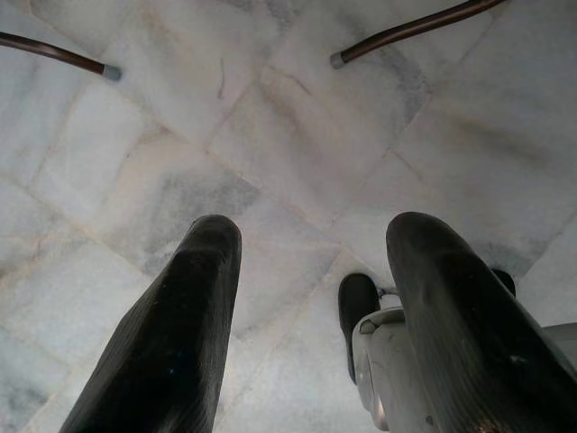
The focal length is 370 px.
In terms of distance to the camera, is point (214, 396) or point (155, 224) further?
point (155, 224)

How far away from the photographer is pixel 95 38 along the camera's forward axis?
2.328 feet

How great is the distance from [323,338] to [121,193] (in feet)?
1.51

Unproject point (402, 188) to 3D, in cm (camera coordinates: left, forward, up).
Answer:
(-20.5, 65.0, 4.8)

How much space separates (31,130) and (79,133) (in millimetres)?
101

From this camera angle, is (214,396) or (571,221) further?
(571,221)

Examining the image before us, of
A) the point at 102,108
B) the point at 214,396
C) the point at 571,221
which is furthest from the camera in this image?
the point at 102,108

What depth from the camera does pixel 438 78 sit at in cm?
65.4

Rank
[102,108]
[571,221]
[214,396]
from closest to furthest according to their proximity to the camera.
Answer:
[214,396]
[571,221]
[102,108]

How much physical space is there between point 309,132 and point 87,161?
1.398ft

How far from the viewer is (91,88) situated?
0.71m

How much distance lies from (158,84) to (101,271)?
1.216 ft

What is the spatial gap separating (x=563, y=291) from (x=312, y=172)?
481mm

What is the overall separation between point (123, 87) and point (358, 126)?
452 mm

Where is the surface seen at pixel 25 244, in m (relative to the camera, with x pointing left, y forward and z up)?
(0.503, 0.706, -0.056)

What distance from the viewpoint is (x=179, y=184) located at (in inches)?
26.92

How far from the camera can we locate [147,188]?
0.69m

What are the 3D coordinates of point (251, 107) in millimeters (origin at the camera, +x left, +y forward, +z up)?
(67, 679, 199)

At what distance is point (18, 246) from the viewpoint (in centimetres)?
70.7

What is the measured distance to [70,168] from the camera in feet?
2.31

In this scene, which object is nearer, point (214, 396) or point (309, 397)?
point (214, 396)

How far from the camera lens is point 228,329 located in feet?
0.30

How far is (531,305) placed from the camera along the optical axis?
24.69 inches
